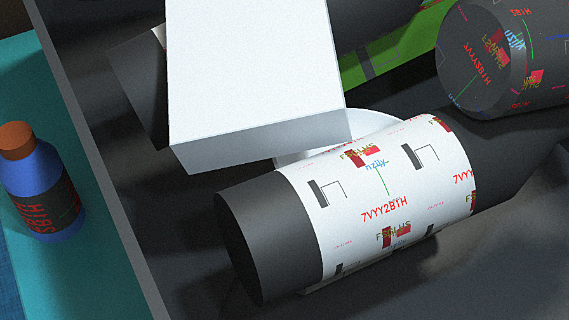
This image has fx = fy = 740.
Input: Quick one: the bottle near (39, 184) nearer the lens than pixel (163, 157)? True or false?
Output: true
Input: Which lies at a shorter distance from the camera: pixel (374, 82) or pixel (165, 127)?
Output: In this photo, of pixel (374, 82) and pixel (165, 127), the one closer to the camera is pixel (165, 127).
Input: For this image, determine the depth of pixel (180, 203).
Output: Relative to the camera, pixel (180, 203) sits at a depth of 66.1 centimeters.
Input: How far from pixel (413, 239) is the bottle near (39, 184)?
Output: Going straight from the bottle near (39, 184) to pixel (413, 239) covers 30.2 centimeters.
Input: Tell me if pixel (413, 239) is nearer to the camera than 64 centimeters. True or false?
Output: true
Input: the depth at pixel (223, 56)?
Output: The estimated depth of pixel (223, 56) from the camera is 48.7 centimeters.
